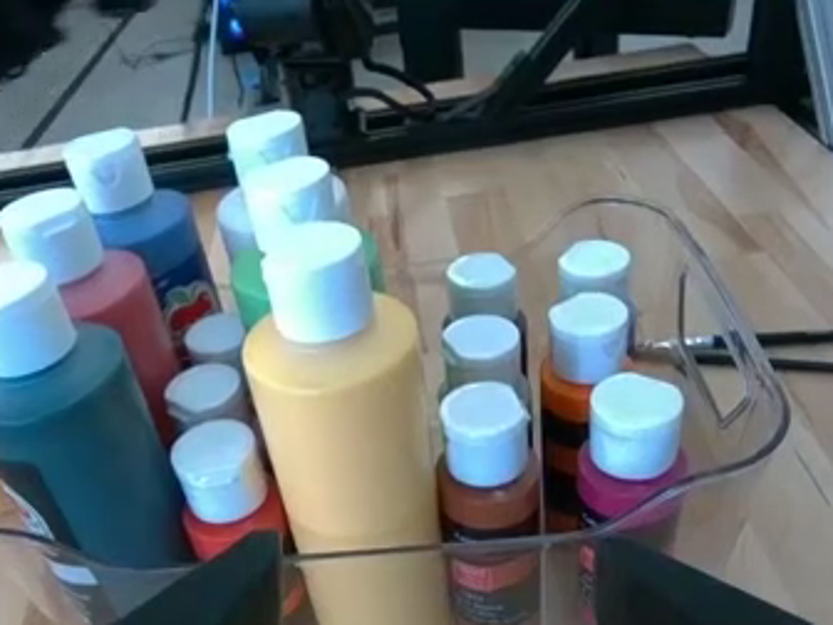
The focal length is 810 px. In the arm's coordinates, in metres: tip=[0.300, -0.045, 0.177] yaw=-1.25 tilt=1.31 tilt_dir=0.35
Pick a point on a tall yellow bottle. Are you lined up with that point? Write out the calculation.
Tall yellow bottle: pixel (335, 370)
Where the gripper would land if lowered straight down: below the picture
Offset right in the picture ≈ -0.021 m
Offset up in the picture ≈ 0.098 m
Picture right, in the arm's axes = (cos(yaw), sin(yaw)) = (cos(-1.25), sin(-1.25)) = (0.315, -0.949)
Picture up, in the arm's axes = (-sin(yaw), cos(yaw)) = (0.949, 0.315)
Move = offset right · picture right + offset up · picture up = -0.021 · (0.315, -0.949) + 0.098 · (0.949, 0.315) = (0.086, 0.051) m
Goal = tip + move = (0.300, -0.045) + (0.086, 0.051) = (0.386, 0.006) m
Distance to move = √(0.086² + 0.051²) = 0.100 m
Lined up (within 0.02 m)? 0.100 ≥ 0.02, so no
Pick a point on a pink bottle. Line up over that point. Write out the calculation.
Pink bottle: pixel (48, 224)
Where the gripper would land if lowered straight down: below the picture
Offset right in the picture ≈ -0.110 m
Offset up in the picture ≈ 0.161 m
Picture right, in the arm's axes = (cos(yaw), sin(yaw)) = (cos(-1.25), sin(-1.25)) = (0.315, -0.949)
Picture up, in the arm's axes = (-sin(yaw), cos(yaw)) = (0.949, 0.315)
Move = offset right · picture right + offset up · picture up = -0.110 · (0.315, -0.949) + 0.161 · (0.949, 0.315) = (0.118, 0.155) m
Goal = tip + move = (0.300, -0.045) + (0.118, 0.155) = (0.418, 0.110) m
Distance to move = √(0.118² + 0.155²) = 0.195 m
Lined up already (within 0.02 m)? 0.195 ≥ 0.02, so no
